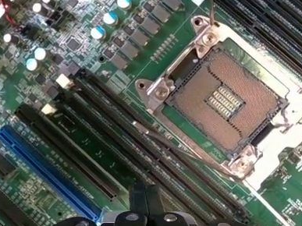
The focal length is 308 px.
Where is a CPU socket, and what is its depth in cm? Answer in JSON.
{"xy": [225, 97], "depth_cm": 20.2}
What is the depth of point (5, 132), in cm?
20.9
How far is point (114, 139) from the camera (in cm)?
20.5
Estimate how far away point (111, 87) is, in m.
0.211
